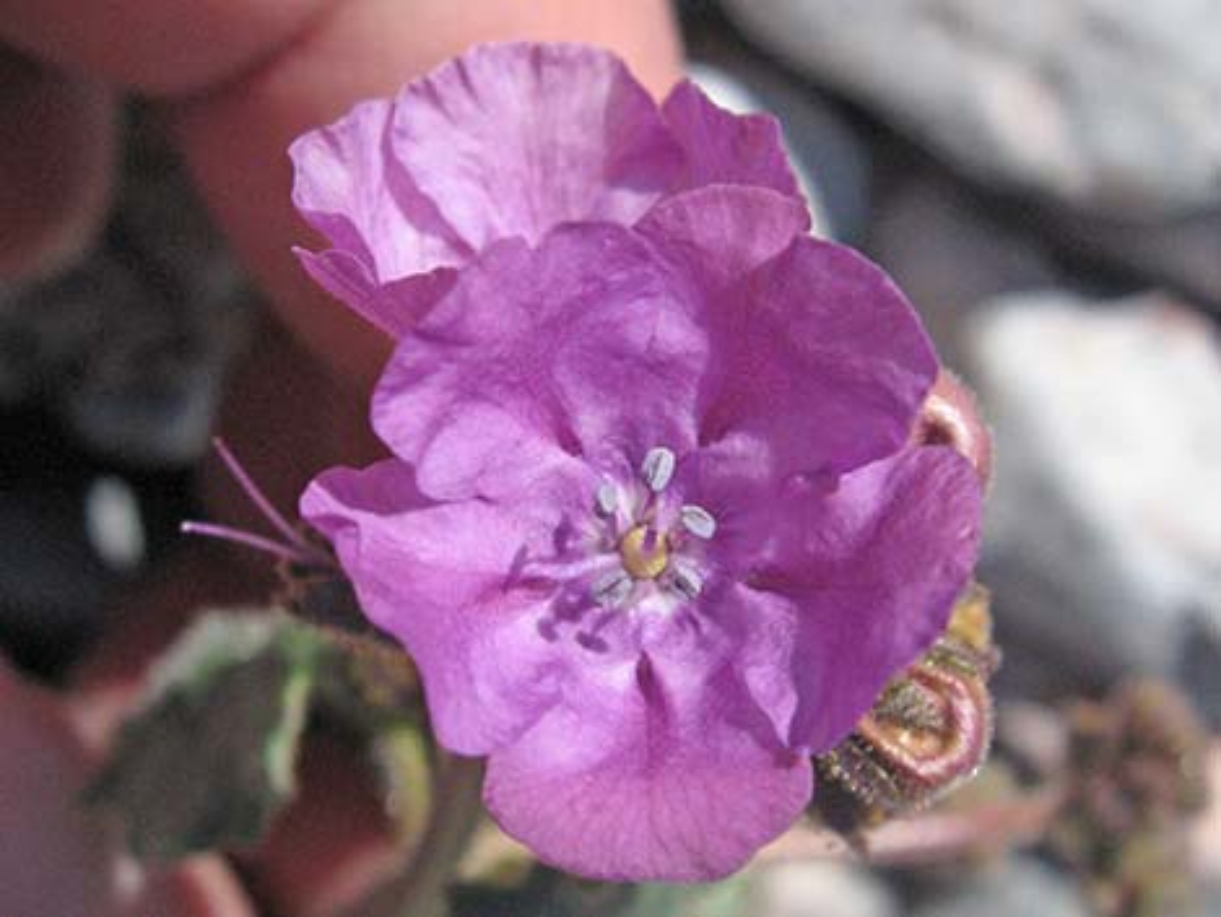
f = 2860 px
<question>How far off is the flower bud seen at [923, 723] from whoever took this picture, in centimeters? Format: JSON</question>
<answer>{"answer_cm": 9.0}</answer>
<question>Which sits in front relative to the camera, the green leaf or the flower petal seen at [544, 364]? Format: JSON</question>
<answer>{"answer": "flower petal"}</answer>
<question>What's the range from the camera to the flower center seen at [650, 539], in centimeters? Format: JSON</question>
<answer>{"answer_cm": 9.4}</answer>
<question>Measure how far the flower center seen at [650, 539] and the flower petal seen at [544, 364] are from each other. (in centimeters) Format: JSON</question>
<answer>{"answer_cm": 0.9}</answer>
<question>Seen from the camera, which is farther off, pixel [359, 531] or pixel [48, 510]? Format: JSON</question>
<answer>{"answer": "pixel [48, 510]"}</answer>
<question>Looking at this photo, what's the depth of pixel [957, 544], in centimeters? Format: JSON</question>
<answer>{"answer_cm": 8.2}</answer>
